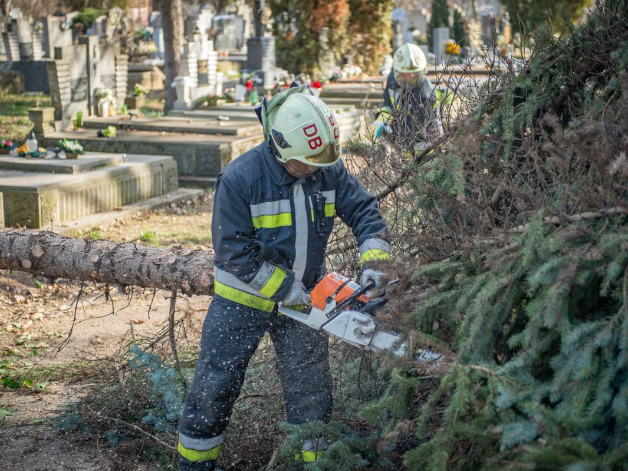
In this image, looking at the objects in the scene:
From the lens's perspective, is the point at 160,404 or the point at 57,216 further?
the point at 57,216

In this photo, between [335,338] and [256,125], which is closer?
[335,338]

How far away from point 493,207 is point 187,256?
2.00 metres

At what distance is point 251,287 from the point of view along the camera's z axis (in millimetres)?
3255

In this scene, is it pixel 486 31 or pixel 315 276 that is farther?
pixel 486 31

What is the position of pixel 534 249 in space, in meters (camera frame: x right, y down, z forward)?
(0.73, 0.04, 2.42)

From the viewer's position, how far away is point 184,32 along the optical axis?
2881 centimetres

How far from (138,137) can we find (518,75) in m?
8.27

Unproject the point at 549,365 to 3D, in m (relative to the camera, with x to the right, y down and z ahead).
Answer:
(0.76, 0.42, 2.37)

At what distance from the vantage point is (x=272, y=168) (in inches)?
128

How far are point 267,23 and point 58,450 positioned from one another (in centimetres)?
1902

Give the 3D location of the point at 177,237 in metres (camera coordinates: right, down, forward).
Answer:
(-1.48, 0.02, 7.98)

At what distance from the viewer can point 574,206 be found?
2508mm

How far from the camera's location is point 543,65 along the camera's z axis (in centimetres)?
327

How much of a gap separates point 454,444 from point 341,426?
0.97m

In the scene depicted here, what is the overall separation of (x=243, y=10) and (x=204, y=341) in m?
25.7

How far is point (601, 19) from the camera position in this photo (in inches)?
124

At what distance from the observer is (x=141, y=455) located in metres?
3.88

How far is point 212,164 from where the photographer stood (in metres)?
10.5

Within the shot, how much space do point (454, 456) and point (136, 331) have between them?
364cm

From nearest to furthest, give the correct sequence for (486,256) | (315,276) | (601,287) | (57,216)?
(601,287)
(486,256)
(315,276)
(57,216)

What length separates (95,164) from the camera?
883cm

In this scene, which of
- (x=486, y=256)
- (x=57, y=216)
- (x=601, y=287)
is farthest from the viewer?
(x=57, y=216)
